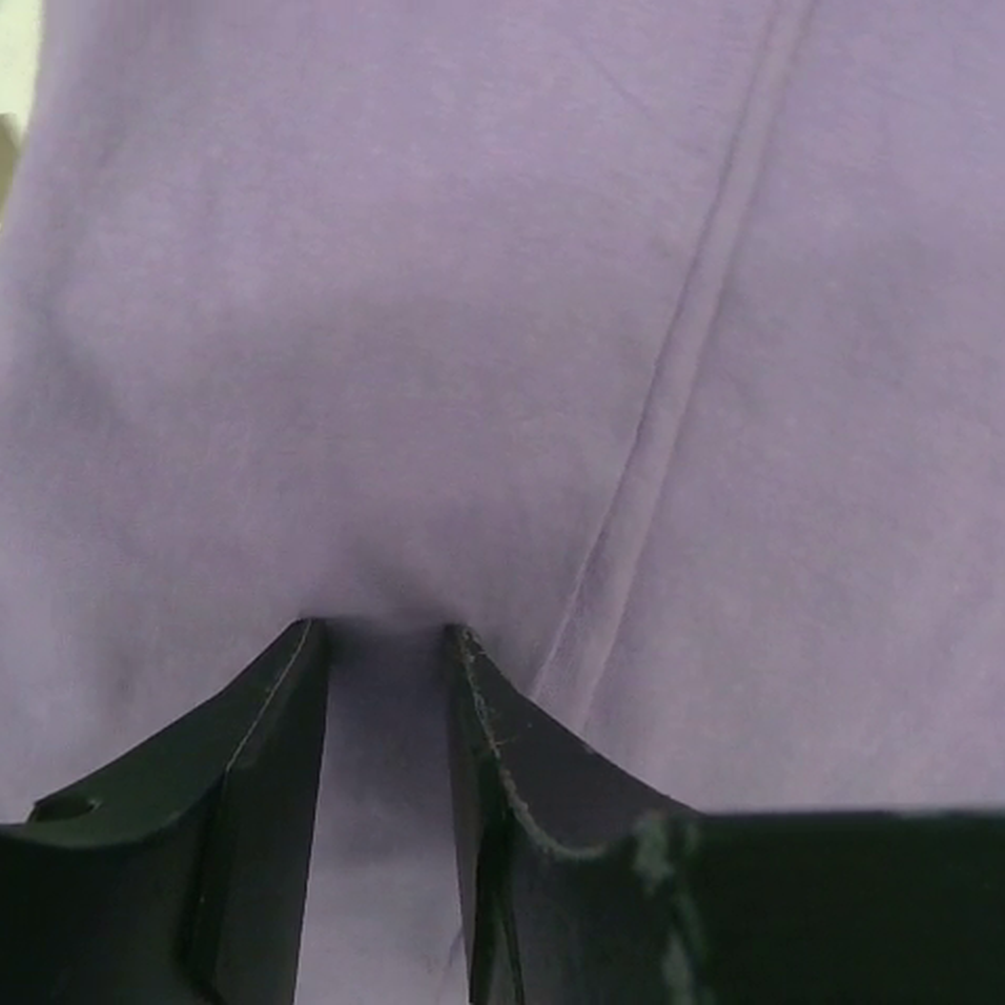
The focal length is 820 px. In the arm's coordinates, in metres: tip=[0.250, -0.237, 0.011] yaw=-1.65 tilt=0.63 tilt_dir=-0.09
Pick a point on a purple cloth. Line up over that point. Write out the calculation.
Purple cloth: pixel (638, 333)
Spot straight below the gripper: (385, 632)
Offset right in the picture ≈ 0.044 m
Offset up in the picture ≈ 0.056 m
Picture right, in the arm's axes = (cos(yaw), sin(yaw)) = (cos(-1.65), sin(-1.65)) = (-0.079, -0.997)
Picture up, in the arm's axes = (-sin(yaw), cos(yaw)) = (0.997, -0.079)
Move = offset right · picture right + offset up · picture up = 0.044 · (-0.079, -0.997) + 0.056 · (0.997, -0.079) = (0.052, -0.048) m
Goal = tip + move = (0.250, -0.237) + (0.052, -0.048) = (0.302, -0.285) m
Length of the move = √(0.052² + (-0.048)²) = 0.071 m
Already lined up (within 0.02 m)? 0.071 ≥ 0.02, so no
